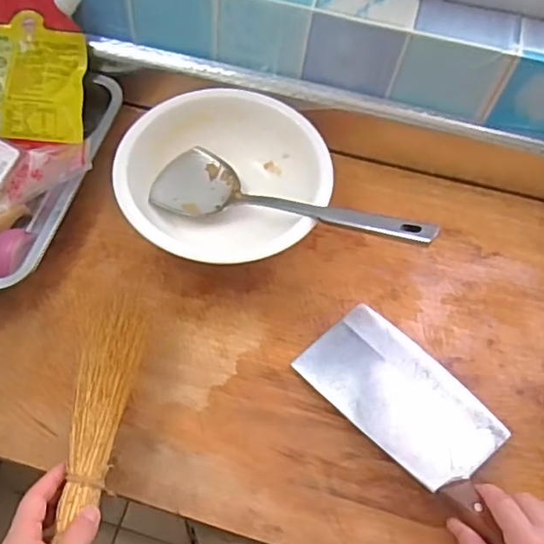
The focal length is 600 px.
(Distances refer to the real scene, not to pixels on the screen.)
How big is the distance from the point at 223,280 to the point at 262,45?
10.26 inches

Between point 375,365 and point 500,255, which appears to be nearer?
point 375,365

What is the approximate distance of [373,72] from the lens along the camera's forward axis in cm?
65.2

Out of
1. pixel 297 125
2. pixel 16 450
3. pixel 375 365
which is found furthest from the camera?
pixel 297 125

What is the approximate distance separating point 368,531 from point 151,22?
56.8 centimetres

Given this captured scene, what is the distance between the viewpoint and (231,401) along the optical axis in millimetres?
573

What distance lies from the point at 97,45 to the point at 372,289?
421mm

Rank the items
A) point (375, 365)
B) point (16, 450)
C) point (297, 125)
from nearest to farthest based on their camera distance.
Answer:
point (16, 450) < point (375, 365) < point (297, 125)

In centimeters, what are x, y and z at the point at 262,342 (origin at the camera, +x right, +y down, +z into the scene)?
(-1.2, 7.2, 60.4)

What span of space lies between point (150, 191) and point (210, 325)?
0.168 meters

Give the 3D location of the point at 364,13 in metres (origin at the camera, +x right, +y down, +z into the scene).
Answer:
(0.089, -0.257, 0.616)

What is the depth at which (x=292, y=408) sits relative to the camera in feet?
1.893

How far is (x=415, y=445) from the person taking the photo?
21.71 inches

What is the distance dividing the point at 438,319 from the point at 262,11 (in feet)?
1.199

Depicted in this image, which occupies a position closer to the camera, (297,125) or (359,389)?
(359,389)

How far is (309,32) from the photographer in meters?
0.635

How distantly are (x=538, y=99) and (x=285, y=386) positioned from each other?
1.270 feet

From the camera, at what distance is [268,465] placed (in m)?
0.550

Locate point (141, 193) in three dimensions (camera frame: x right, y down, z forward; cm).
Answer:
(-14.2, -8.4, 63.8)

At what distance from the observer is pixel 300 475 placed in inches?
21.62

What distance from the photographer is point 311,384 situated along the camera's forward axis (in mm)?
584

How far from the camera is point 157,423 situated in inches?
21.86

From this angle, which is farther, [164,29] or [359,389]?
[164,29]
